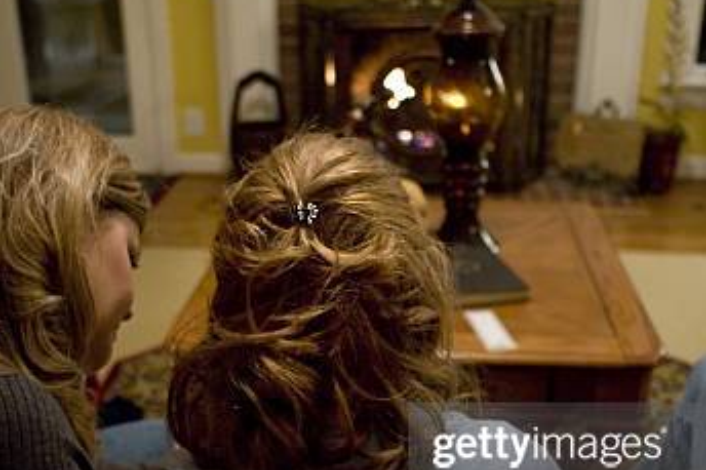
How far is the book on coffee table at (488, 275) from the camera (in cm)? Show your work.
Endpoints: (454, 286), (528, 286)
Actual size ≈ 14.1 cm
Apparent size = 528 - 454 = 74 px
Focal length ≈ 960 px
Distance from the camera = focal length * actual size / apparent size = 960 * 14.1 / 74 = 182.9 cm
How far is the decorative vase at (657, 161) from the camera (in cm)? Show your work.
Endpoints: (665, 126), (653, 195)
Actual size ≈ 27.2 cm
Apparent size = sqrt((665 - 653)^2 + (195 - 126)^2) = 70 px
Distance from the camera = focal length * actual size / apparent size = 960 * 27.2 / 70 = 373.0 cm
